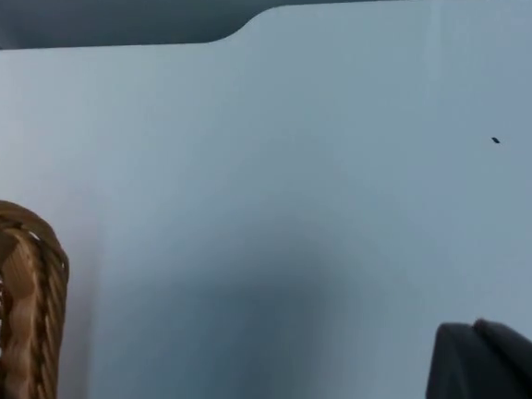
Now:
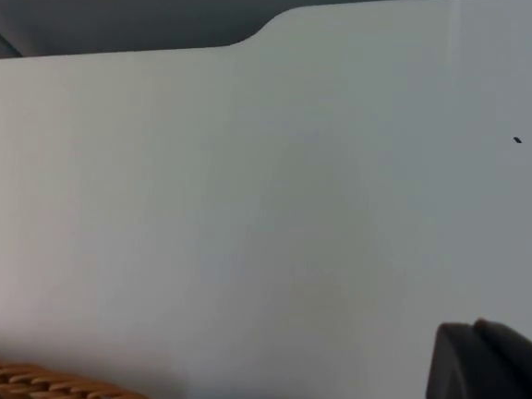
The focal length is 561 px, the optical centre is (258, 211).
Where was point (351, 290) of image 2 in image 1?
[331, 287]
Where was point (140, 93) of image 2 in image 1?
[122, 87]
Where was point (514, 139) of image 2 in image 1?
[492, 139]
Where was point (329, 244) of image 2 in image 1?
[310, 241]
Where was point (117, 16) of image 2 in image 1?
[99, 9]
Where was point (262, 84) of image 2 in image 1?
[245, 81]
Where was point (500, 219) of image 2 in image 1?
[477, 218]
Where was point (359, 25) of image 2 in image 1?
[342, 24]
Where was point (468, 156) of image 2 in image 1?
[448, 156]
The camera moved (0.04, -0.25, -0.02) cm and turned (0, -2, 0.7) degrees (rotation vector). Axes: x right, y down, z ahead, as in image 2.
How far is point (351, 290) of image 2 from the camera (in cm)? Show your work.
In image 1: (331, 287)
Lens distortion: small
Without the rotation = (331, 287) rotated by (0, 2, -0.7) degrees = (352, 286)
Parallax in y = 286 − 290 = -4 px, too small to triangulate
Estimated depth ≈ 38.1 cm
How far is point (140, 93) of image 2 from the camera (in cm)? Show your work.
In image 1: (122, 87)
Lens distortion: small
Without the rotation = (122, 87) rotated by (0, 2, -0.7) degrees = (141, 90)
Parallax in y = 90 − 93 = -3 px, too small to triangulate
Estimated depth ≈ 44.7 cm
